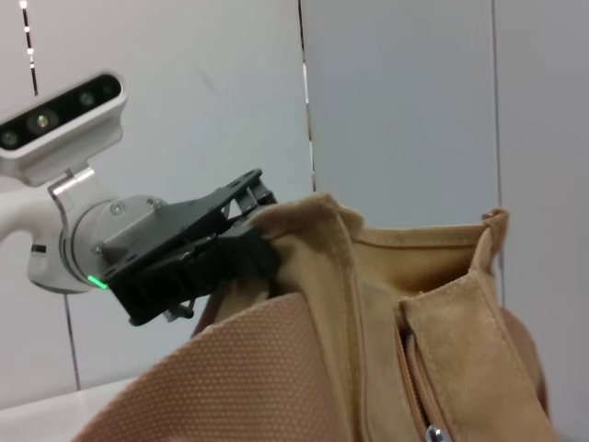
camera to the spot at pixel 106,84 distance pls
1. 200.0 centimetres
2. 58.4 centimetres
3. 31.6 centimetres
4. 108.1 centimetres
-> 3. 31.6 centimetres
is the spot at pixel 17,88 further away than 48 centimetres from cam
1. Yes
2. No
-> 1. Yes
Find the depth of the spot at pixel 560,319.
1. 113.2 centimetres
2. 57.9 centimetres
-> 2. 57.9 centimetres
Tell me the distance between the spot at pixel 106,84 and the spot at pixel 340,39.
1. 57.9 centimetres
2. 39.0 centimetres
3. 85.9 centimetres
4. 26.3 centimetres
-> 1. 57.9 centimetres
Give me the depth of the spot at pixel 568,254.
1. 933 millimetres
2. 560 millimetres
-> 2. 560 millimetres
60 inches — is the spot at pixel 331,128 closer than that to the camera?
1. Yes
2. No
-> 1. Yes
